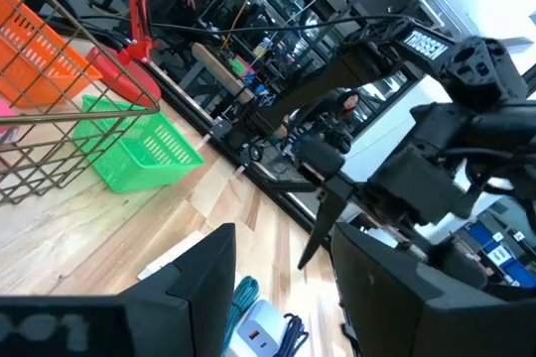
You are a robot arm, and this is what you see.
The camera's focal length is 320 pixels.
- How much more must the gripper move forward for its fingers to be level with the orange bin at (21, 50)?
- 0.244 meters
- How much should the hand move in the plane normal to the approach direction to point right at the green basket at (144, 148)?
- 0.184 meters to the left; 0.063 meters down
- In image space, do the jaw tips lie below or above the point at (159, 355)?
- above
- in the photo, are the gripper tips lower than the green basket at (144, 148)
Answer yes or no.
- yes
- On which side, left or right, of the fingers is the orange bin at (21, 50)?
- left
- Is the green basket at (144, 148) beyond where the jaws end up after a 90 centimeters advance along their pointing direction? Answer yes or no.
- no
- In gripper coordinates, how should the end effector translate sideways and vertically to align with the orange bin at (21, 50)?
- 0.247 meters to the left; 0.071 meters up
